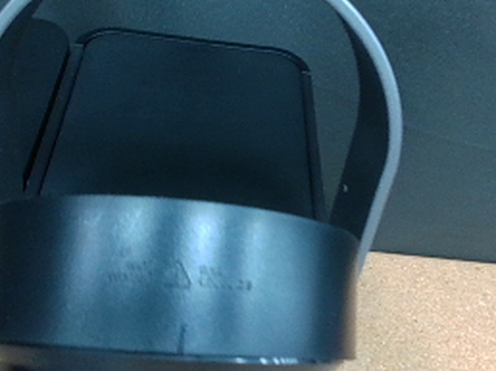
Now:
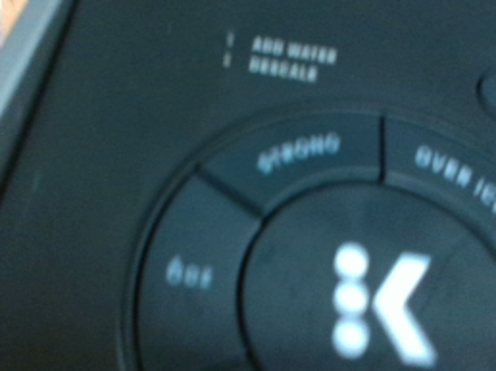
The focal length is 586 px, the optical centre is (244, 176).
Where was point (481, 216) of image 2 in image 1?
out of view
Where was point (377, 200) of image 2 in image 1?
out of view
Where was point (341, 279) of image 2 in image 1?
out of view
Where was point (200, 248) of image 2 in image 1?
out of view
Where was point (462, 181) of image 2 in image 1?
out of view
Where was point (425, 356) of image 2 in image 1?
out of view
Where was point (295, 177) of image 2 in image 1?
out of view
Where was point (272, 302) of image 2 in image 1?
out of view
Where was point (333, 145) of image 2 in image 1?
out of view
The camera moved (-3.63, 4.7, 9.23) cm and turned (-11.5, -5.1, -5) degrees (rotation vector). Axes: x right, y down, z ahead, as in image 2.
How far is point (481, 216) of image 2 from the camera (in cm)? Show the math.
Match in image 1: out of view, so can't triangulate
Depth by eye ≈ 8.9 cm
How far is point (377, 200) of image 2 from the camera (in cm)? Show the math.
Match in image 1: out of view, so can't triangulate
Depth by eye ≈ 8.8 cm
